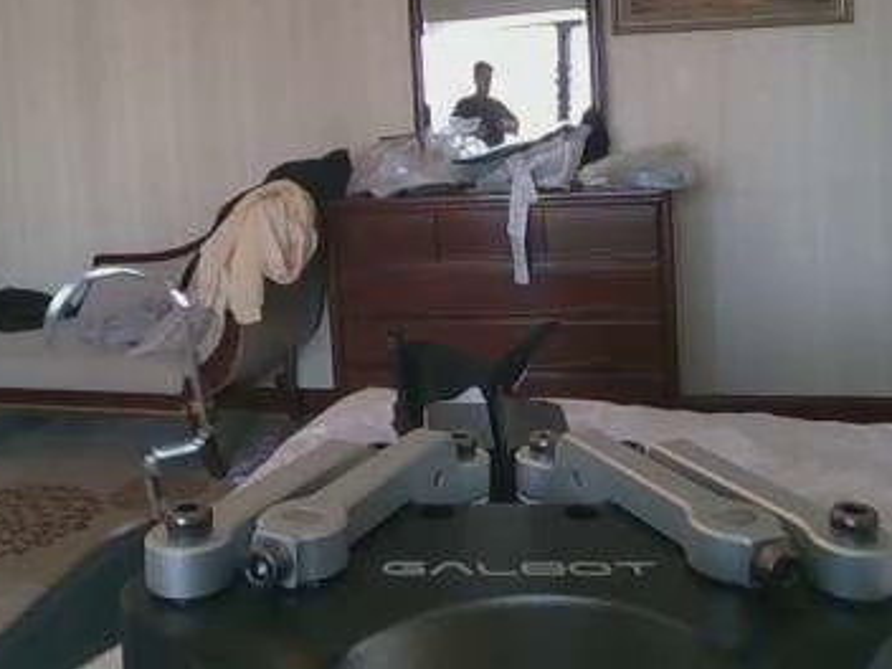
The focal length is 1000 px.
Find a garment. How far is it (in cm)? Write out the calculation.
Pixel: (264, 239)
Edge pixels: (210, 307), (306, 193)
Apparent span = √((306 - 210)² + (307 - 193)²) = 149 px
Real span ≈ 48.1 cm
Distance from the camera = focal length × real span / apparent span = 1000 × 48.1 / 149 = 322.8 cm
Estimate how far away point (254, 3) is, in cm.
395.3
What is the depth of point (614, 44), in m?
3.597
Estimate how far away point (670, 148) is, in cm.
351.9
